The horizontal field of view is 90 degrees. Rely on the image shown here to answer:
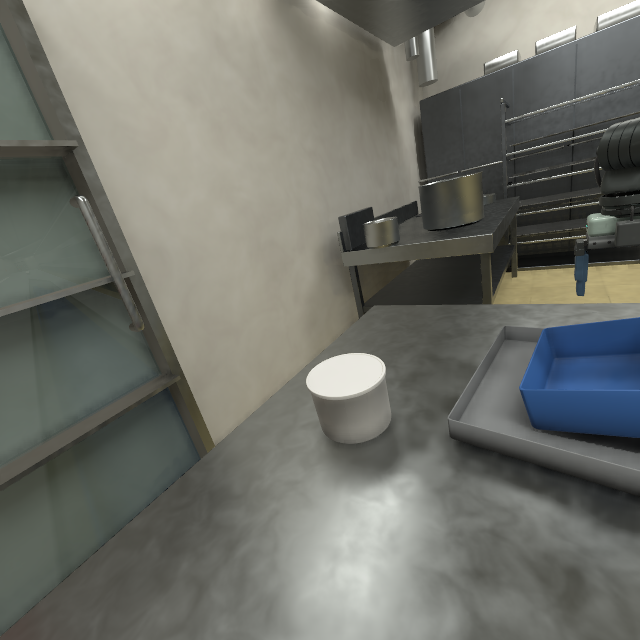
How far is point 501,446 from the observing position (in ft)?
1.890

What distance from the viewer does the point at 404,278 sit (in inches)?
139.96

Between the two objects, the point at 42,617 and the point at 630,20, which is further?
the point at 630,20

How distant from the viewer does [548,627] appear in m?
0.360

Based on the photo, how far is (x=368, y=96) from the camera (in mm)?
3610

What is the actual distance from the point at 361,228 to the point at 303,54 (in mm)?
1507

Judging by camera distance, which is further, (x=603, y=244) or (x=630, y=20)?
(x=630, y=20)

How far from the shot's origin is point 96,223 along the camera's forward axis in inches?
45.20

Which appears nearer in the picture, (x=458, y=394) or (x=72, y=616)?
(x=72, y=616)

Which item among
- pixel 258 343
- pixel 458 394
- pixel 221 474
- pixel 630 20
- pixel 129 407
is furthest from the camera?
pixel 630 20

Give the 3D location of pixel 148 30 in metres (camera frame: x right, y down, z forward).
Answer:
(-0.897, -1.514, 1.662)

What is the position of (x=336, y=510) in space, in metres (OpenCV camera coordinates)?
(0.029, 0.333, 0.556)

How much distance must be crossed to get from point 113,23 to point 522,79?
4388 millimetres

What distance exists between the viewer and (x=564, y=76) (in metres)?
3.633

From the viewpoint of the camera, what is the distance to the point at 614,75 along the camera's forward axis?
11.249ft

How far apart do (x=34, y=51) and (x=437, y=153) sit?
4705mm

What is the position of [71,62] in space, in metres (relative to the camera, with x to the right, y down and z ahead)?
(-1.096, -1.135, 1.401)

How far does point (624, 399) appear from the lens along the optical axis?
496 millimetres

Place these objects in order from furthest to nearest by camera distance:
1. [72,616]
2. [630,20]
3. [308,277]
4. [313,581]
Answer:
[630,20]
[308,277]
[72,616]
[313,581]

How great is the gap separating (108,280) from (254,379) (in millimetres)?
1270

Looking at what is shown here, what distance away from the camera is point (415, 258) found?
8.127ft

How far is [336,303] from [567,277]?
2.672 meters

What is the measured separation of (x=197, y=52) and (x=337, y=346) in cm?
199.9
